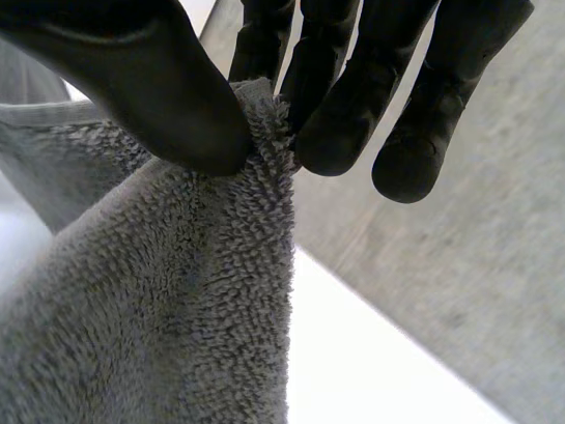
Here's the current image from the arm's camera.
[request] distance the spot at pixel 484,292 and the spot at pixel 473,363
[mm]
[reply] 112 mm.
[request] From this vantage point, how far off is the spot at pixel 484,292, in mm?
[reply] 634 mm.
[request] How far is the spot at pixel 499,243 away from the spot at pixel 447,330, in mm?
[reply] 161 mm.
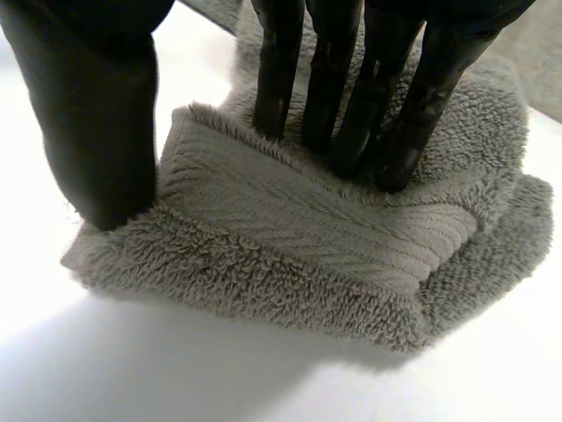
[request] distance the spot at pixel 537,142 and the spot at pixel 543,30
[mm]
[reply] 231 mm.
[request] From this vantage point, how far off is the spot at pixel 555,90, in mm?
[reply] 602 mm.
[request] How far is the spot at pixel 555,90 away from the spot at pixel 548,114, in mm?
[reply] 42 mm.
